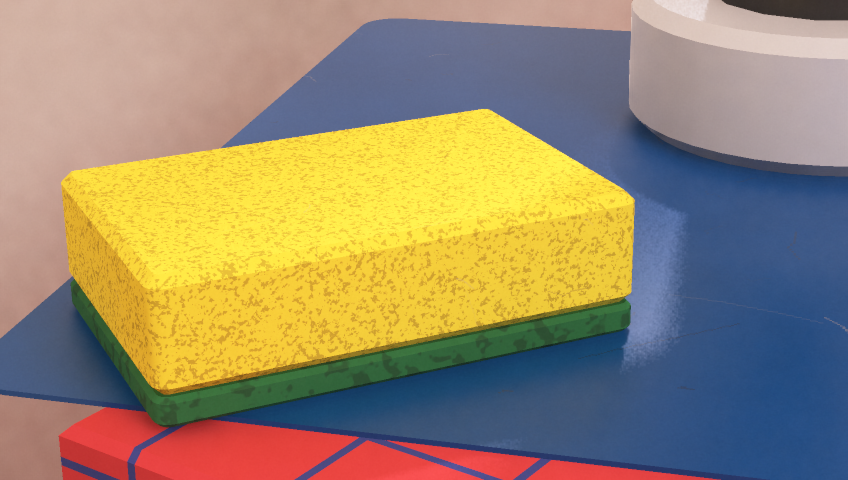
From this vantage point, how far off is pixel [740, 182]? Answer in millimetres.
Answer: 422mm.
Which is the closer of the two, the sponge near [342, 260] or pixel [54, 75]?
Answer: The sponge near [342, 260].
Is pixel [563, 125] farther from the camera than pixel [81, 354], or is it the other way around?
Answer: Pixel [563, 125].
Is distance camera to pixel [245, 181] smaller than 200mm?
Answer: No.
